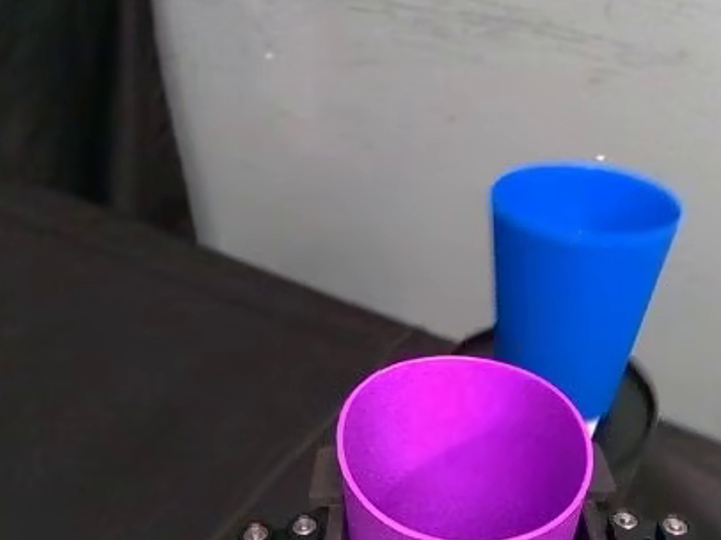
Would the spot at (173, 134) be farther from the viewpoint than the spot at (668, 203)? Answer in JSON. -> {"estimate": true}
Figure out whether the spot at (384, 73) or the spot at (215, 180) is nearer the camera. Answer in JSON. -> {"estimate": "spot at (384, 73)"}
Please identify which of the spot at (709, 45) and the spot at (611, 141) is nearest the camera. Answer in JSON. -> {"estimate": "spot at (709, 45)"}
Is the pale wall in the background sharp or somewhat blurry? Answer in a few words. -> Somewhat blurry
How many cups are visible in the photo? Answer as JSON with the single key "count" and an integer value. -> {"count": 2}
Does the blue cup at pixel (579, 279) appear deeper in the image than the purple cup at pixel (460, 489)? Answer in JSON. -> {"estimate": true}
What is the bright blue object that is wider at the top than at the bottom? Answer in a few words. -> A blue cup
